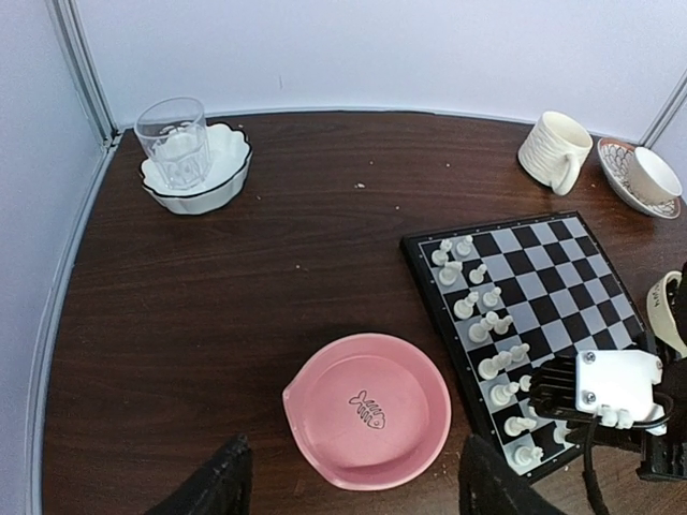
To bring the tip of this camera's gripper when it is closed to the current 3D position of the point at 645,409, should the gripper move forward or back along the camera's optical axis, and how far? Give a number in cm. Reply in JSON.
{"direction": "forward", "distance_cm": 5.8}

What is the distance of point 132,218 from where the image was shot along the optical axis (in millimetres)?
387

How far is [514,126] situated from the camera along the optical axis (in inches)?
22.92

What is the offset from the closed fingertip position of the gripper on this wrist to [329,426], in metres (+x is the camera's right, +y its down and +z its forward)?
(-0.021, 0.079, 0.187)

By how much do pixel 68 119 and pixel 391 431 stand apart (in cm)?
58.5

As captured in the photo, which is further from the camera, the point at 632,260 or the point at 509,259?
the point at 632,260

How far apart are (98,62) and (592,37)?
2.737 ft

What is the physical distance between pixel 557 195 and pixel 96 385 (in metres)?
0.641

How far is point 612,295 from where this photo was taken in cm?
37.5

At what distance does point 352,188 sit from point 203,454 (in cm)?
34.0

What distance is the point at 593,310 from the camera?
360 mm

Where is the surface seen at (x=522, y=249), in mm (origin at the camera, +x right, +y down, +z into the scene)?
(200, -22, 397)

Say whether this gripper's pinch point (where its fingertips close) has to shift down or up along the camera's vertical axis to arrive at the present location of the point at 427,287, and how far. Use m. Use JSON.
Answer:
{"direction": "up", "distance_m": 0.034}

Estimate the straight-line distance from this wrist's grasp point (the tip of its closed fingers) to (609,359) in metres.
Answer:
0.170

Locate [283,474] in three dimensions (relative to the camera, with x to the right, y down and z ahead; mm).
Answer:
(-57, 171, 262)

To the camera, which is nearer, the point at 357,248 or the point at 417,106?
the point at 357,248

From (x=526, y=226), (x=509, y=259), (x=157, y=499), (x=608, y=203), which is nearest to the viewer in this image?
(x=157, y=499)

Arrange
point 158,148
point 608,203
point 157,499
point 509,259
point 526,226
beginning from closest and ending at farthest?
1. point 157,499
2. point 158,148
3. point 509,259
4. point 526,226
5. point 608,203

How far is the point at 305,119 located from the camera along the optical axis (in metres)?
0.517

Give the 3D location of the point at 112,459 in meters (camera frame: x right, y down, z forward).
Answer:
(-0.216, 0.172, 0.242)

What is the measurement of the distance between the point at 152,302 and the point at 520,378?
0.373m

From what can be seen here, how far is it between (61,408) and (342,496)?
28.2 cm

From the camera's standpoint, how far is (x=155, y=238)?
1.228 ft

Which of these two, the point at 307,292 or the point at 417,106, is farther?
the point at 417,106

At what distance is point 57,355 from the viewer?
28.3cm

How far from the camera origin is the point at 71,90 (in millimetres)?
380

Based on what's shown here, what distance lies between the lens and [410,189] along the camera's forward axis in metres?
0.453
